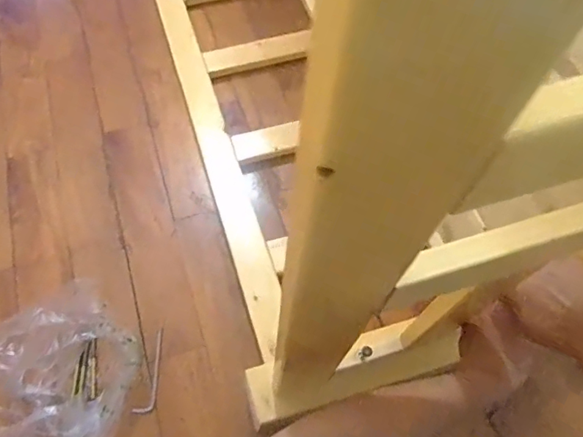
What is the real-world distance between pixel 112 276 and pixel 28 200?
0.734 feet

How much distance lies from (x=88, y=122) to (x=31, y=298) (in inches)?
13.62

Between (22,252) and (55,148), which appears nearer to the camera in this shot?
(22,252)

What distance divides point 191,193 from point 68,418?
0.401 m

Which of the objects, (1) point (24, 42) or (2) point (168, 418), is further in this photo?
(1) point (24, 42)

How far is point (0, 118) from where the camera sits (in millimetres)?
879

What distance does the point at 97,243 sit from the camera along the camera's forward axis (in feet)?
2.517

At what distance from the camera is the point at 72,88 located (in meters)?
0.920

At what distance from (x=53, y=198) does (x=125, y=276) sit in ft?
0.679

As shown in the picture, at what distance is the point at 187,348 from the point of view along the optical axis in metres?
0.719

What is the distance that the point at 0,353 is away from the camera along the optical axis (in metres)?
0.574

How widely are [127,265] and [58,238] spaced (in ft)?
0.425

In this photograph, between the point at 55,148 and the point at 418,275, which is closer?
the point at 418,275

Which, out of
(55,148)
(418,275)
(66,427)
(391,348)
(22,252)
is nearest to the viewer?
(418,275)

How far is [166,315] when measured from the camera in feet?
2.399

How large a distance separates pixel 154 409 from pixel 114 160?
434 mm

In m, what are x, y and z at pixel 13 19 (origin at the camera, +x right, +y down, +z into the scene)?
(-0.593, -0.423, 0.987)

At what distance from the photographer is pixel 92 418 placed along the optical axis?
0.624 meters

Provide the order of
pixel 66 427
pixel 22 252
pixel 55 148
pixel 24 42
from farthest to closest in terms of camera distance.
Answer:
pixel 24 42 > pixel 55 148 > pixel 22 252 > pixel 66 427

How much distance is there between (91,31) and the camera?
0.982 meters

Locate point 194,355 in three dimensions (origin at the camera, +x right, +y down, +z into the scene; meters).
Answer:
(-0.147, 0.206, 0.717)

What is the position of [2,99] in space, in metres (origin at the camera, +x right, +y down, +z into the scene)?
(-0.561, -0.229, 0.896)

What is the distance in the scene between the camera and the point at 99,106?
897 mm
